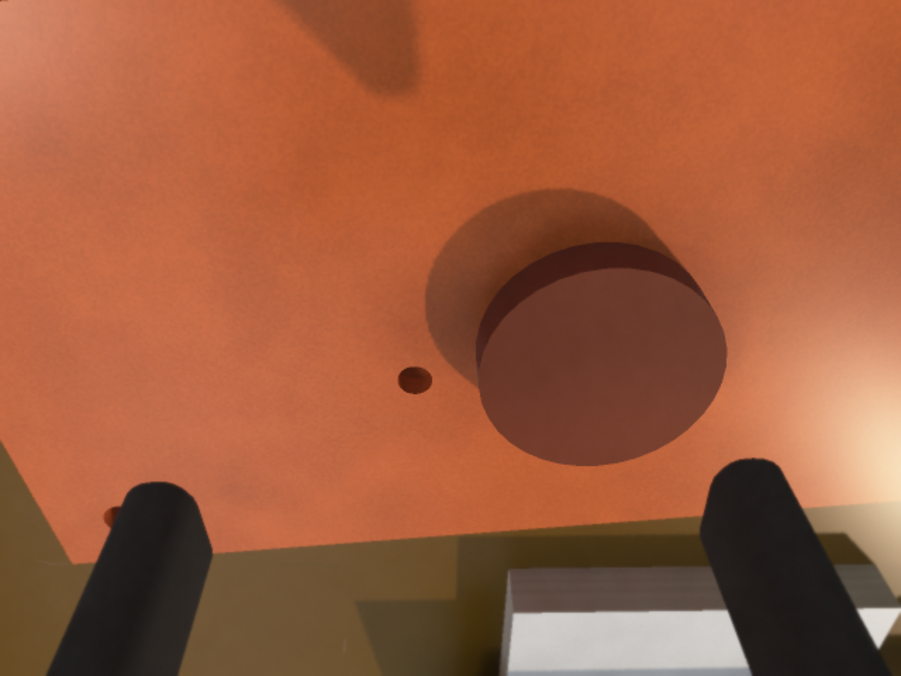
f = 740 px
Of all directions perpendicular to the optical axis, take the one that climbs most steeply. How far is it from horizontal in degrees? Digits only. 35
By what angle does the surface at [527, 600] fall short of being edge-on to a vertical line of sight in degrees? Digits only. 0
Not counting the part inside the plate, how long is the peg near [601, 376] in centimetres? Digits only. 0.9
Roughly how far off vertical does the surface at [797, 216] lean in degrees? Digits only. 90
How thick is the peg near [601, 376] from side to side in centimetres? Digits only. 4.5
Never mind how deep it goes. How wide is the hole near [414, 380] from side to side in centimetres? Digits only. 0.7
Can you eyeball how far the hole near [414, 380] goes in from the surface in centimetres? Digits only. 0.5
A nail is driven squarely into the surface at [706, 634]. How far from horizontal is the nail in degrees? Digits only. 90
